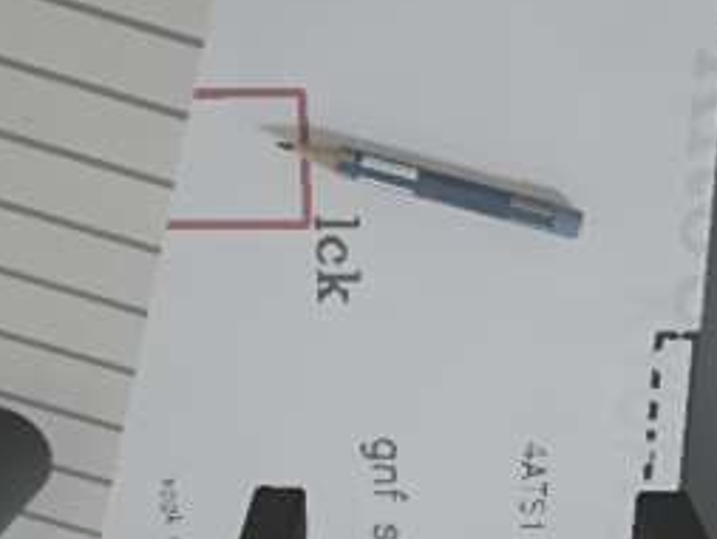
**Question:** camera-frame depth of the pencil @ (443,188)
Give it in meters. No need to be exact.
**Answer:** 0.33 m

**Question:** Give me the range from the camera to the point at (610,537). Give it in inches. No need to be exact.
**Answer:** 14 in

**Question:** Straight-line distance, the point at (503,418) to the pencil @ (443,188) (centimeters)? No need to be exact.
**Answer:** 9 cm

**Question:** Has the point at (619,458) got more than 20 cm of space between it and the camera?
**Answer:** yep

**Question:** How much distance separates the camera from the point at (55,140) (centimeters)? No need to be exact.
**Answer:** 35 cm

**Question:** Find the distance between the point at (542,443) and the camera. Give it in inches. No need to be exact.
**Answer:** 14 in

